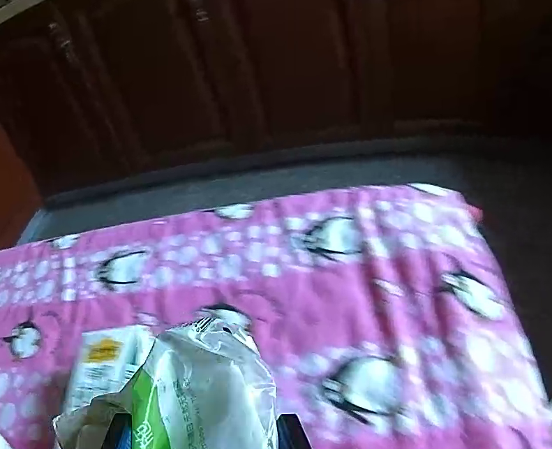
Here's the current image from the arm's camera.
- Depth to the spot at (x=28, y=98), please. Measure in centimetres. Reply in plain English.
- 118.7 cm.
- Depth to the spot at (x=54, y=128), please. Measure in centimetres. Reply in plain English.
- 127.5 cm.
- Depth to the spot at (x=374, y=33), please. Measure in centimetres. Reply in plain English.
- 108.8 cm.
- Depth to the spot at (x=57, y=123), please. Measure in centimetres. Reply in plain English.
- 126.1 cm.
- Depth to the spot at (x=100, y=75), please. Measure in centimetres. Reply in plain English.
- 116.5 cm.
